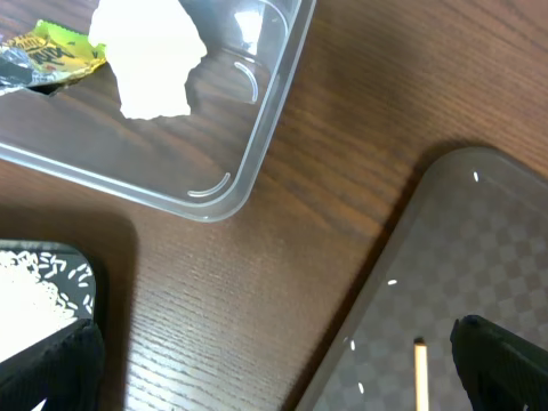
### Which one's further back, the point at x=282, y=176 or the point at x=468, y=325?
point at x=282, y=176

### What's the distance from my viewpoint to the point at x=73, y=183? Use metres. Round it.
0.25

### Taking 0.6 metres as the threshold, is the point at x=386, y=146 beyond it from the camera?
no

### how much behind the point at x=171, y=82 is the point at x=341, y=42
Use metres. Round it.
0.04

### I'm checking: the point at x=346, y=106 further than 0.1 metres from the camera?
yes

